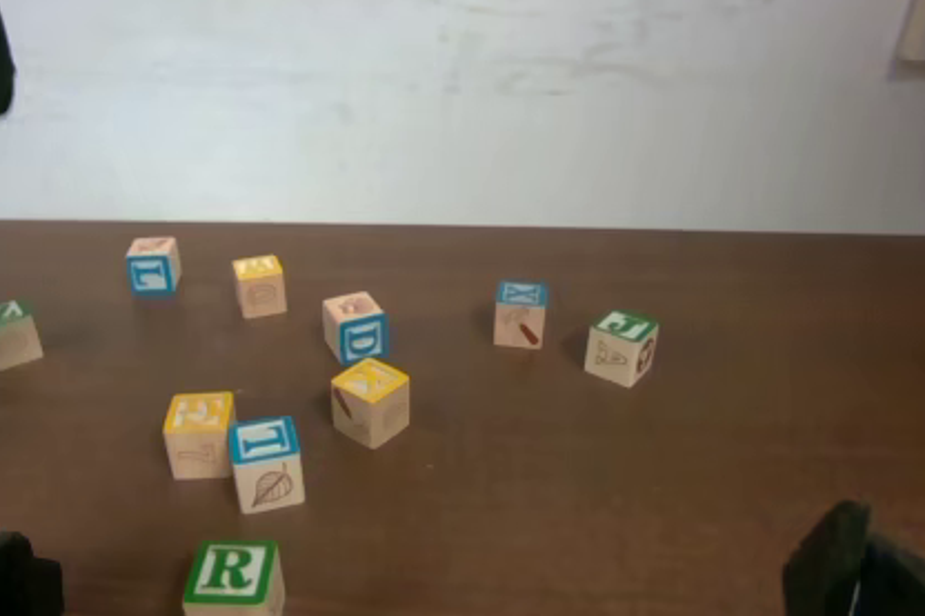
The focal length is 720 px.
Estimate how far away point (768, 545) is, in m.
0.312
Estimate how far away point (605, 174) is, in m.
0.593
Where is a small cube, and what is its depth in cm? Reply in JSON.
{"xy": [623, 332], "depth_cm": 41.3}
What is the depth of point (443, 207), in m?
0.618
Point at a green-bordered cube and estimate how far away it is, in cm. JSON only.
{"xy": [5, 328], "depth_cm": 43.4}
